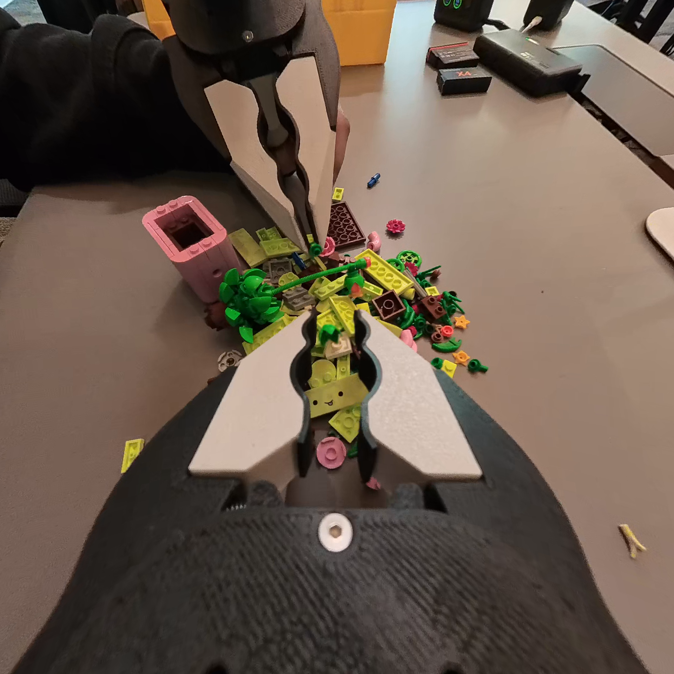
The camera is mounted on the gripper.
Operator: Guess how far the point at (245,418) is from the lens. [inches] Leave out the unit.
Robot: 3.0
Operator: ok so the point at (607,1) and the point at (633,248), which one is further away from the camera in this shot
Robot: point at (607,1)
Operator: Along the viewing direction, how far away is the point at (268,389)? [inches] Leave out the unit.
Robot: 3.4
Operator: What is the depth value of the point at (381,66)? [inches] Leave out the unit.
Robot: 15.0
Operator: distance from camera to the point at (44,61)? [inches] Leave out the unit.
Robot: 8.5
